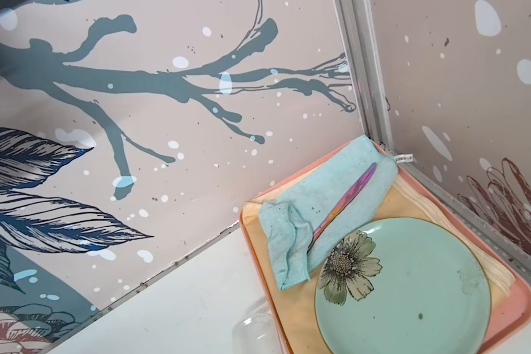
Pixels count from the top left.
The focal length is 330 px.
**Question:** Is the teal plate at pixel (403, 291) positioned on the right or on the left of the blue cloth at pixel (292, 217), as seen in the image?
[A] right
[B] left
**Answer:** [A]

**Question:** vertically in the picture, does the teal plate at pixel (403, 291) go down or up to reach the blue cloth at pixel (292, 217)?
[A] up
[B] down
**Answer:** [A]

